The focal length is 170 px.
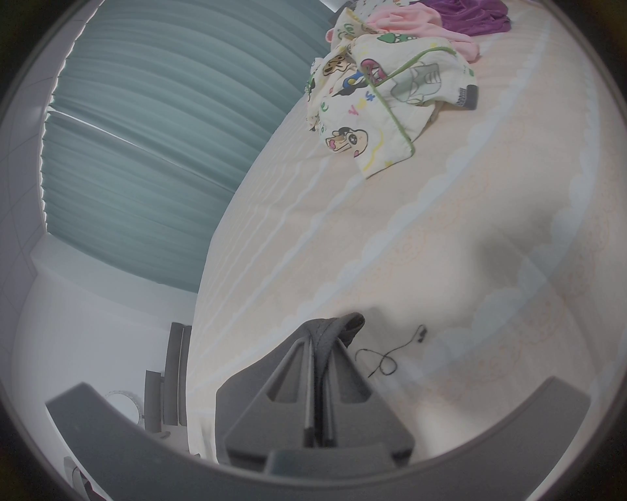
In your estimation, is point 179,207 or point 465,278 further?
point 179,207

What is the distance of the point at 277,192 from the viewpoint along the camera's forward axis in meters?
0.330

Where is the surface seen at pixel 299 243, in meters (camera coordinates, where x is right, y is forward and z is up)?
(-0.015, 0.195, 0.009)

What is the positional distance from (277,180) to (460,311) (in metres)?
0.380

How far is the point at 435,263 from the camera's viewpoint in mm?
82

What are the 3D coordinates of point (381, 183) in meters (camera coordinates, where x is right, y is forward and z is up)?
(0.058, 0.132, 0.057)

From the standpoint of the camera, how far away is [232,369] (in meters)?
0.223

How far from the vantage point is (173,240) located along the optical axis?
1.490 metres

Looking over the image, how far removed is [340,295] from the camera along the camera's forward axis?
0.411 feet

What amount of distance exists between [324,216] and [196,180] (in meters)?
1.556

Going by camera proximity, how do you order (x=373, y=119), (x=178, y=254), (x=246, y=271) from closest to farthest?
1. (x=373, y=119)
2. (x=246, y=271)
3. (x=178, y=254)

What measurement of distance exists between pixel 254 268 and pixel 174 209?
1.636 m

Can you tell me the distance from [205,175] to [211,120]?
45.9 cm

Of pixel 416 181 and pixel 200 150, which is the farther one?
pixel 200 150

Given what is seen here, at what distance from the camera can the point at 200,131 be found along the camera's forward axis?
0.977 metres

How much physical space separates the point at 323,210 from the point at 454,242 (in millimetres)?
130

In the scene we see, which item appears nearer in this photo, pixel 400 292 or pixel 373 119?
pixel 400 292

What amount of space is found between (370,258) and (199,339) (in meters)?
0.667

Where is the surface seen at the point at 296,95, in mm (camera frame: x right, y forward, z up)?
(-125, 1006, 1187)

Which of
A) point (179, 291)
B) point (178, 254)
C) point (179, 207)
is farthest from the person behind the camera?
point (179, 291)

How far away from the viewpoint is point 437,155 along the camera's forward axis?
9.7 centimetres

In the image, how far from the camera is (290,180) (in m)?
0.295

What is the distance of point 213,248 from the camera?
907 mm
